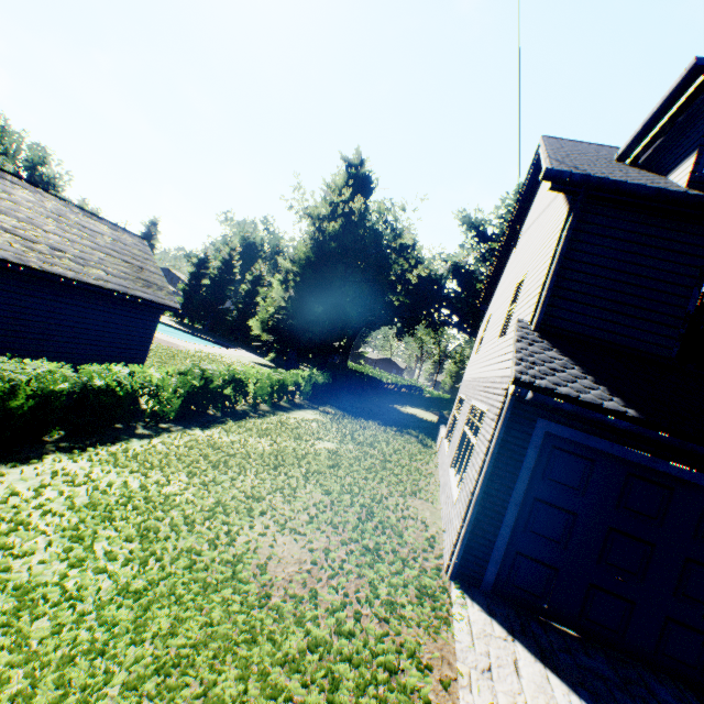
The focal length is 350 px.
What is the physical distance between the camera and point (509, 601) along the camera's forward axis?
575 centimetres

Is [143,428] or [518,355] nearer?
[518,355]

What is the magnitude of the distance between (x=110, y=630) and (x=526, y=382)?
5.56 meters

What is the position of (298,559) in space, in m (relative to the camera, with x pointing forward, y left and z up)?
(5.46, 0.83, -3.21)

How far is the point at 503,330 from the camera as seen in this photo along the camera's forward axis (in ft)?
29.2

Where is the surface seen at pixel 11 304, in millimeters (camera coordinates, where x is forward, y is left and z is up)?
(9086, 8788, 1235)

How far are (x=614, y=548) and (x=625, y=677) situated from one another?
1.59 metres

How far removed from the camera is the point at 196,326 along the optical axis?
56188 mm

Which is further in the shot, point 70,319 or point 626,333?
point 70,319

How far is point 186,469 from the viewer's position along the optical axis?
300 inches

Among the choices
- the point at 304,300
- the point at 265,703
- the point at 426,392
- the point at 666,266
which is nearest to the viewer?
the point at 265,703

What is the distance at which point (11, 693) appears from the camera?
285cm

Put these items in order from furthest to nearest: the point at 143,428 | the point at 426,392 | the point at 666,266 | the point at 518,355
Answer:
the point at 426,392
the point at 143,428
the point at 666,266
the point at 518,355

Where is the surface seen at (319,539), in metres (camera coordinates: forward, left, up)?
(6.09, 0.56, -3.24)

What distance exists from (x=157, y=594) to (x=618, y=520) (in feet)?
21.8

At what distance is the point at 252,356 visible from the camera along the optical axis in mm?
39062

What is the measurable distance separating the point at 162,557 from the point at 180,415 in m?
7.85

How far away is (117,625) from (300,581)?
7.23 feet

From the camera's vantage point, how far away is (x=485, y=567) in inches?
229

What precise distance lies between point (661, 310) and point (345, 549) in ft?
21.0

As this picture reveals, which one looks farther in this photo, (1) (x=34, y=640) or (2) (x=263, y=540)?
(2) (x=263, y=540)

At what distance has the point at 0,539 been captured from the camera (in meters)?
4.47

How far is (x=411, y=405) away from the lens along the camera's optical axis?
1517 inches
